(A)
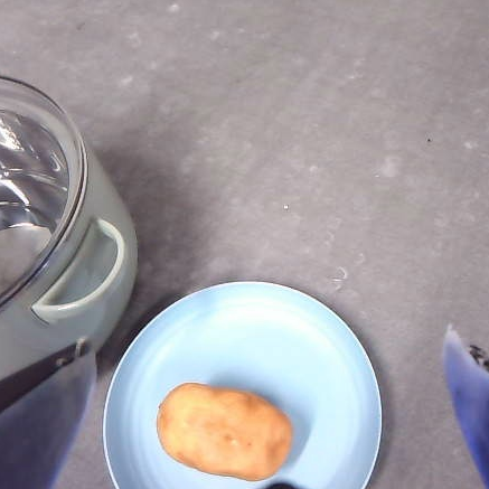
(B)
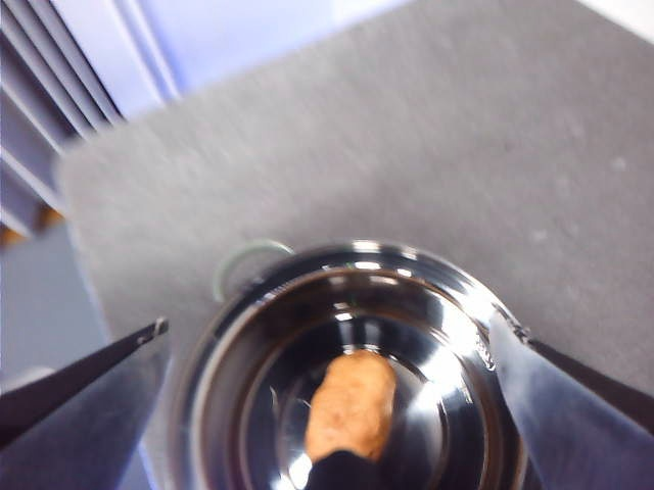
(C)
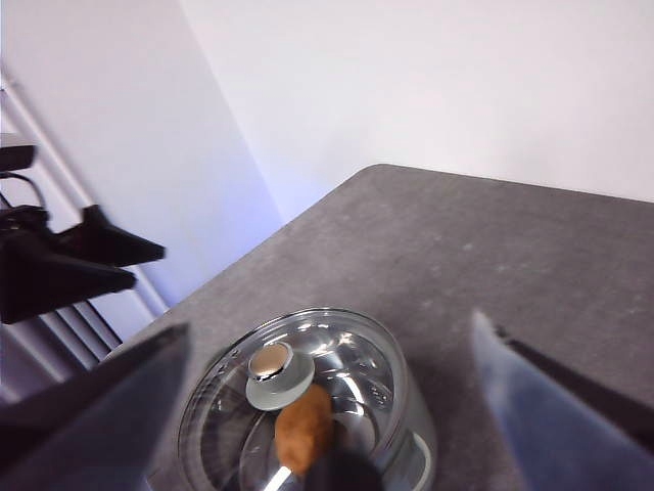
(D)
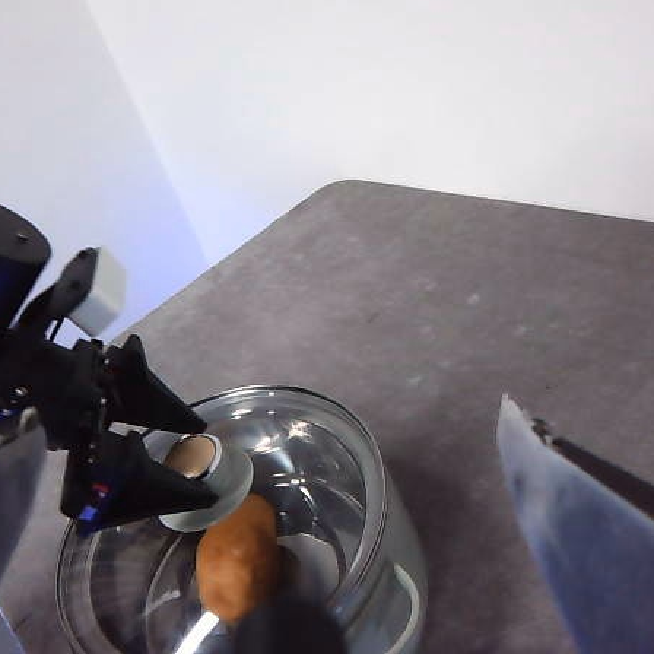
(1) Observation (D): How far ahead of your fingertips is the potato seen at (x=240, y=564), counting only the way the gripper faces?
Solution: 25 centimetres
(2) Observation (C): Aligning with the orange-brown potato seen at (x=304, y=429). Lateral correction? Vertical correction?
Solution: left by 3 centimetres; down by 27 centimetres
